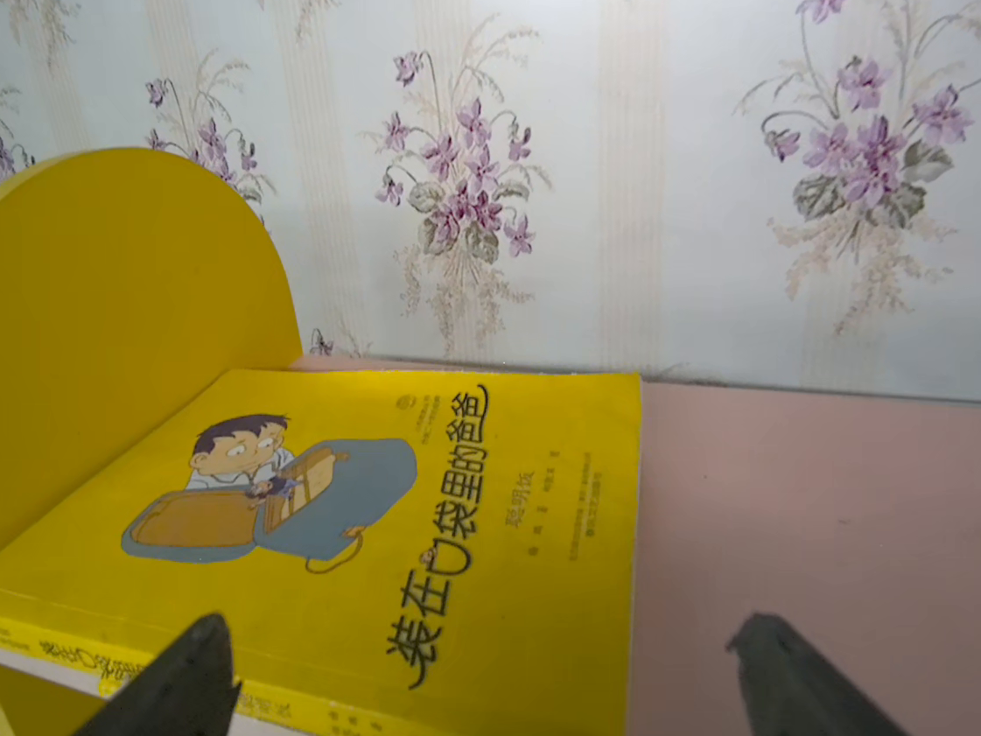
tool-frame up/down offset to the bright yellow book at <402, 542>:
Down 0.06 m.
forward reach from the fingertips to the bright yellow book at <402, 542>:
0.08 m.
